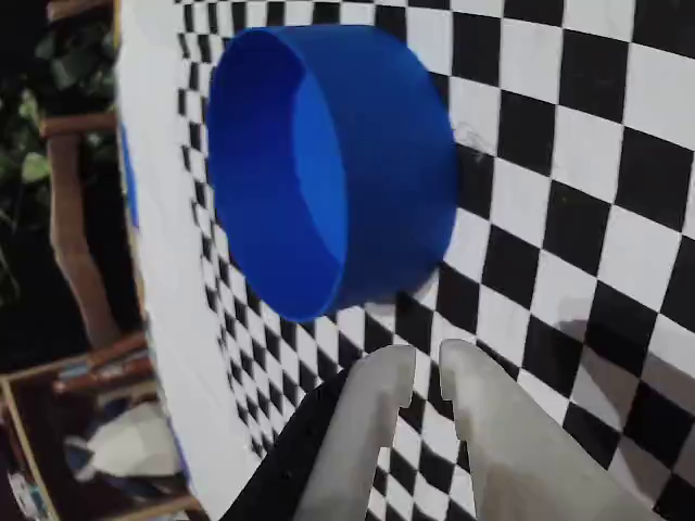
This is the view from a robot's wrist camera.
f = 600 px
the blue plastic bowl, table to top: 4.1 cm
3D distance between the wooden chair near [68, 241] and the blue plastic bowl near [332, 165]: 70.1 cm
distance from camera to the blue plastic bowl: 23.2 cm
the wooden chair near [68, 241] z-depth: 76.5 cm
